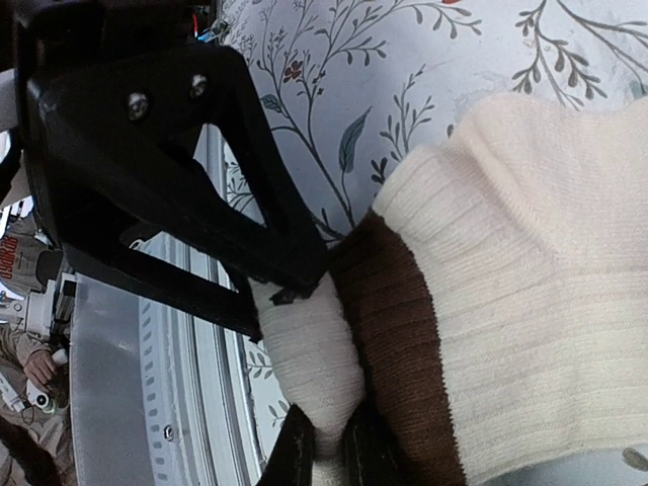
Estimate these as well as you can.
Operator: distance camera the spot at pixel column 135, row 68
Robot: 6.9 cm
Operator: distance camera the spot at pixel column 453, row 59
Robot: 10.8 cm
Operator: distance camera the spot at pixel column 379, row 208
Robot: 9.8 cm
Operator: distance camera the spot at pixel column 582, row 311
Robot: 6.1 cm
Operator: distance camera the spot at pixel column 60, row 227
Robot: 8.5 cm
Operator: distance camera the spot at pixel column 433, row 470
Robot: 7.0 cm
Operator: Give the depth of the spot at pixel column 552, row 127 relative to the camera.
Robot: 7.3 cm
